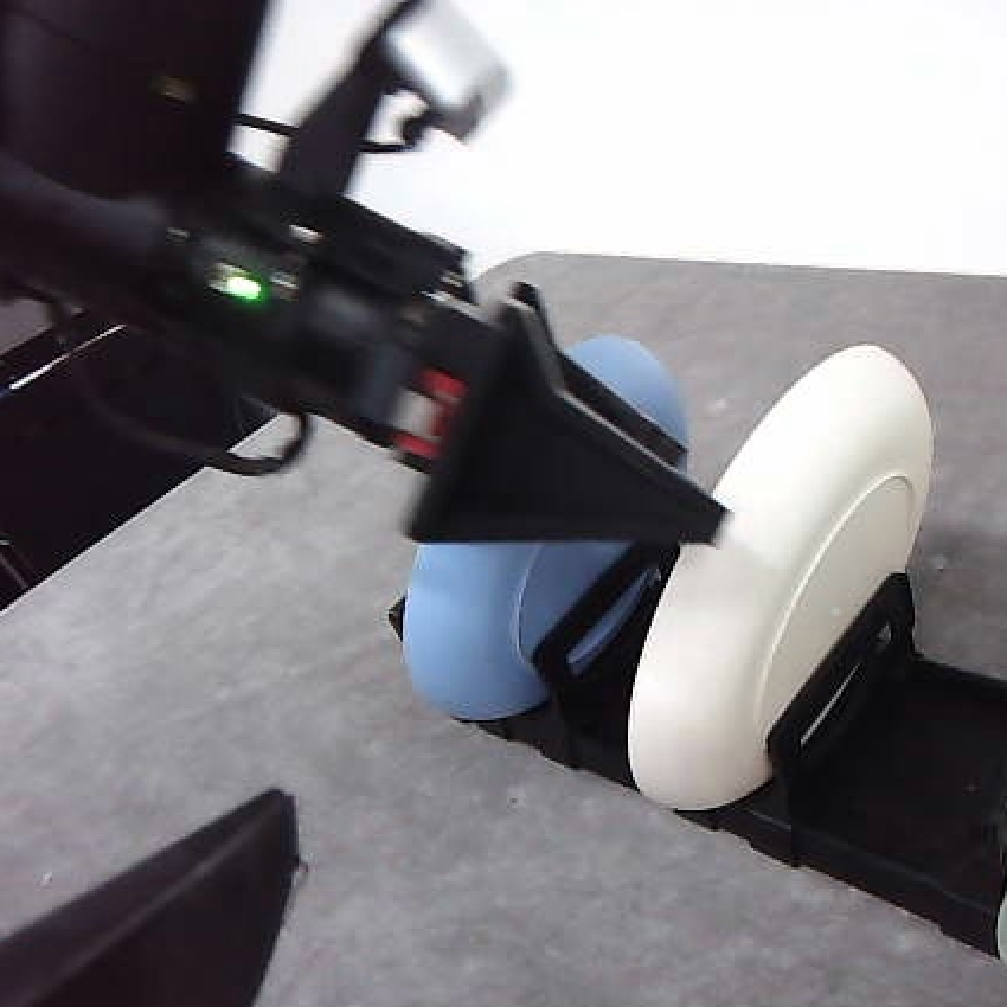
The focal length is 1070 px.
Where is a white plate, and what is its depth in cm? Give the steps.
Pixel: (825, 486)
Edges: (640, 791), (909, 372)
Span in the image = √((909 - 640)² + (791 - 372)²) = 498 px
Real span ≈ 18.4 cm
Depth = focal length × real span / span in the image = 1070 × 18.4 / 498 = 39.5 cm
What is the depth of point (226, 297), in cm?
29.1
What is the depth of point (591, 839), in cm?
49.5
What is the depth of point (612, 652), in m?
0.55
